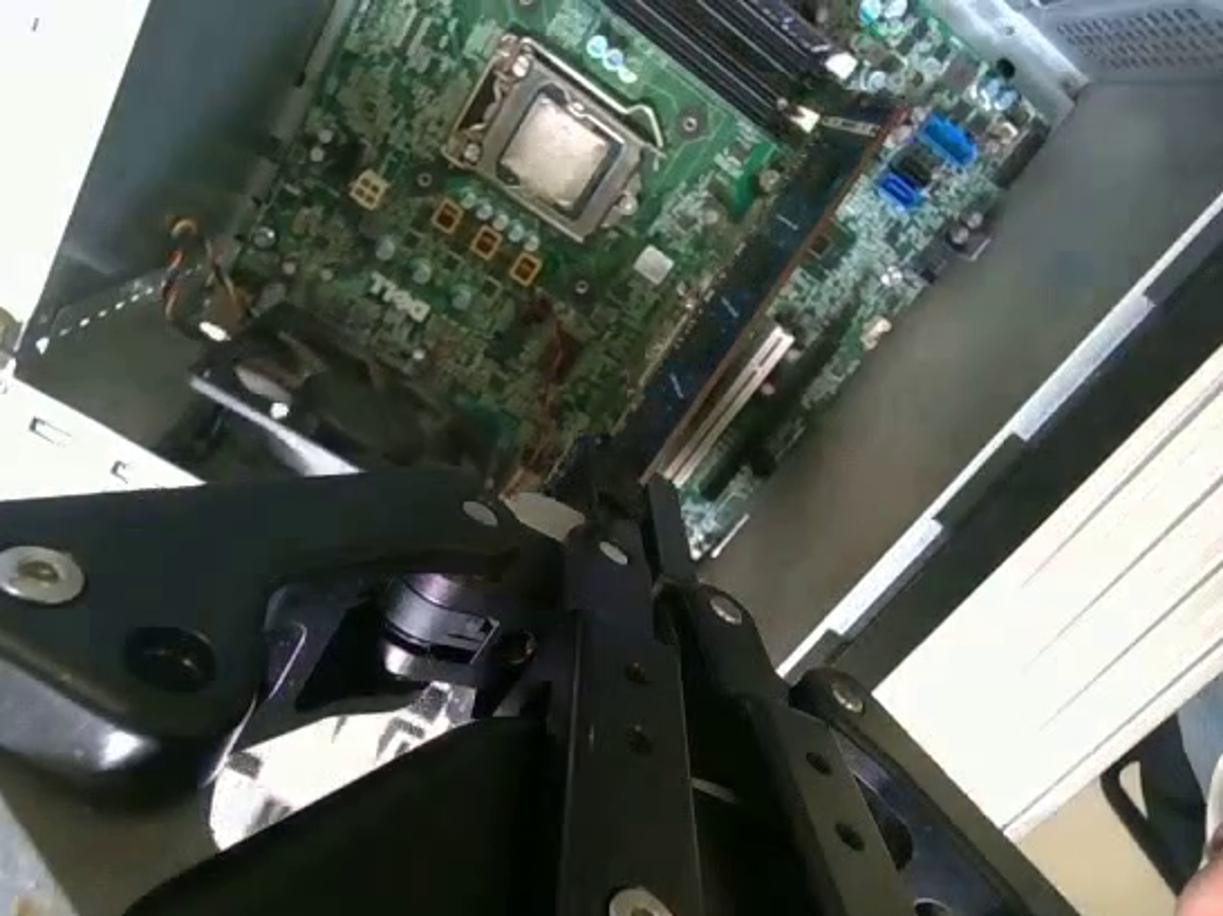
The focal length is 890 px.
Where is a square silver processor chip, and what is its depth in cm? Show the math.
Position in the image: (554, 155)
Opposite edges: (518, 132), (597, 178)
Size in pixels = sqrt((597 - 518)^2 + (178 - 132)^2) = 91 px
Actual size: about 3.5 cm
Distance from the camera = focal length * actual size / size in pixels = 890 * 3.5 / 91 = 34.2 cm
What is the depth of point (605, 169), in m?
0.35
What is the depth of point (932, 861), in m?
0.10
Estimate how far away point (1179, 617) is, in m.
0.47
